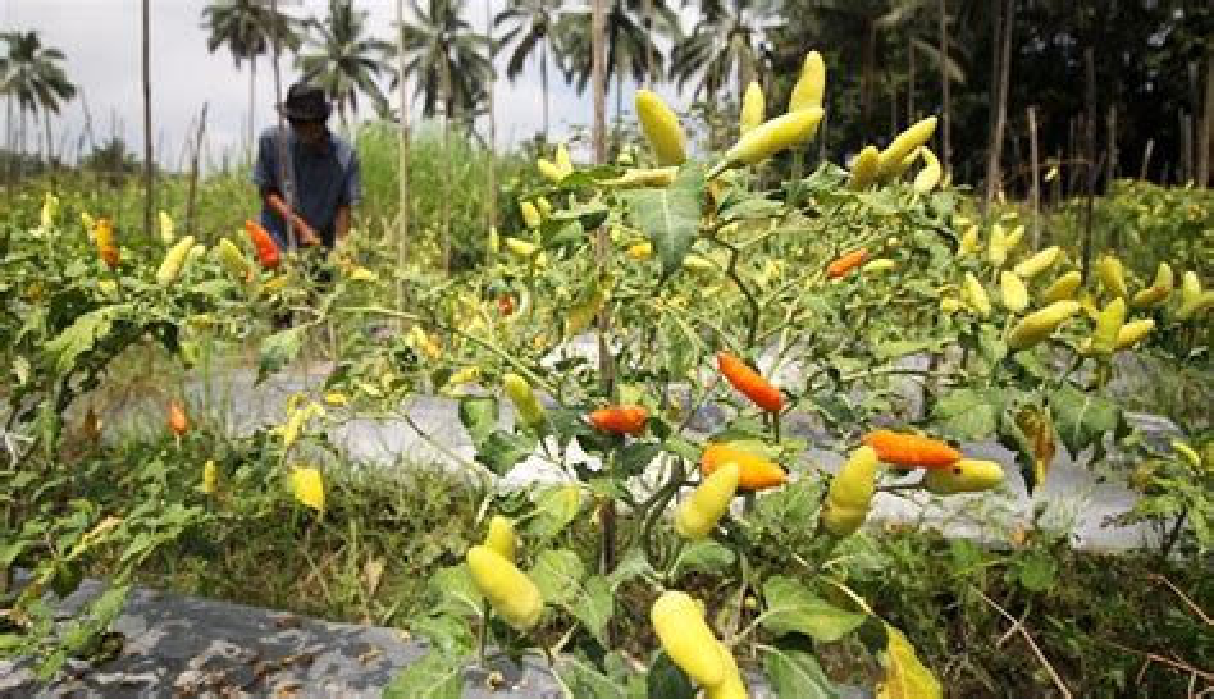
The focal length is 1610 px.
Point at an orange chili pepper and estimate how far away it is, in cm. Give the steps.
Position in the image: (910, 449)
Edges: (864, 441), (959, 459)
Size in the image = sqrt((959 - 864)^2 + (459 - 441)^2) = 97 px
Physical size: about 3.5 cm
Distance from the camera = focal length * physical size / size in the image = 1610 * 3.5 / 97 = 58.1 cm
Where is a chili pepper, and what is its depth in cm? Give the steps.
Position in the image: (772, 139)
Edges: (708, 175), (820, 113)
Size in the image = sqrt((820 - 708)^2 + (175 - 113)^2) = 128 px
Physical size: about 4.7 cm
Distance from the camera = focal length * physical size / size in the image = 1610 * 4.7 / 128 = 59.1 cm
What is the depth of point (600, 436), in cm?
63.5
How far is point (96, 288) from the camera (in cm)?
87.3
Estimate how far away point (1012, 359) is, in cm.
70.8
